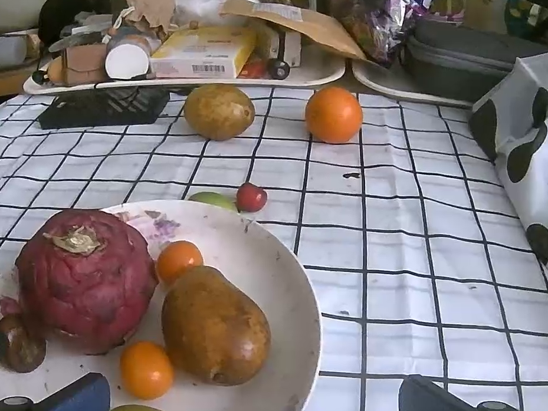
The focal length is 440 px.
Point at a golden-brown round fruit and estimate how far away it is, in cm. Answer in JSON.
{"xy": [220, 111], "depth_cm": 36.7}
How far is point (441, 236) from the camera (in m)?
0.302
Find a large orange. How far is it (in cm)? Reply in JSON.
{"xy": [331, 114], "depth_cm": 36.2}
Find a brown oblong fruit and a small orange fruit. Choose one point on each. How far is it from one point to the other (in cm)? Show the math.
Brown oblong fruit: pixel (217, 335), depth: about 20.4 cm
Small orange fruit: pixel (144, 361), depth: about 21.1 cm
Difference across the image: about 4.0 cm
Depth difference = 21.1 - 20.4 = 0.7 cm
Straight-line distance = sqrt(difference across the image^2 + depth difference^2) = sqrt(4.0^2 + 0.7^2) = 4.1 cm
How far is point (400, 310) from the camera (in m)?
0.260
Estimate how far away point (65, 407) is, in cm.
9.7
